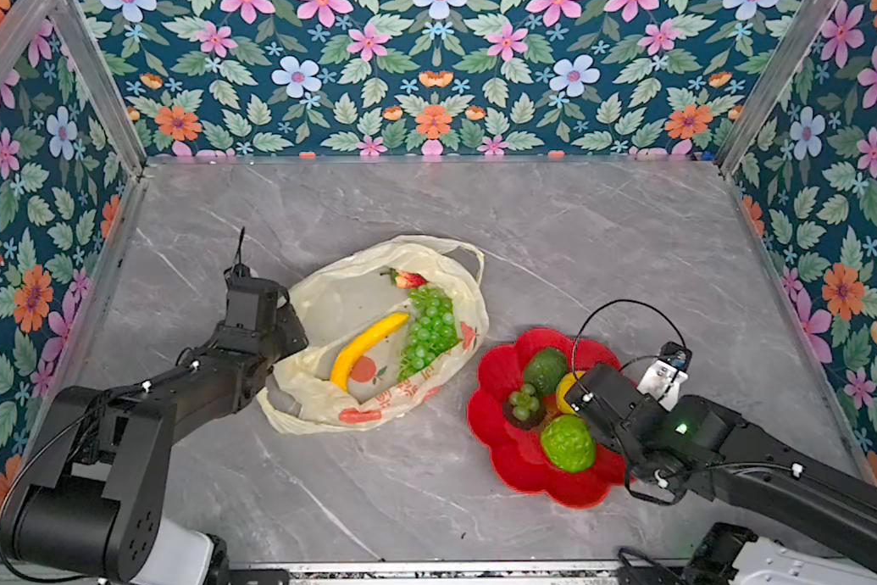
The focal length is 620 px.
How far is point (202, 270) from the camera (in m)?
1.072
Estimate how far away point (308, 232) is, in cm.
112.4
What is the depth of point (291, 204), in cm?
116.4
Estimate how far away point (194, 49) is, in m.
1.074
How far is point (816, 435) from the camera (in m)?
0.892
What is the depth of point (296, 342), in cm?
86.6
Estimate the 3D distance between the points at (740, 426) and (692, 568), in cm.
21.6
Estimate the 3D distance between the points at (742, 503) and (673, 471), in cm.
6.1
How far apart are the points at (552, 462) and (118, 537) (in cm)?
57.0
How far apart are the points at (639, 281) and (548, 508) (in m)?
0.417
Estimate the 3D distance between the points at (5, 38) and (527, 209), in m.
0.865
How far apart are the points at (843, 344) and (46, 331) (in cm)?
125.4
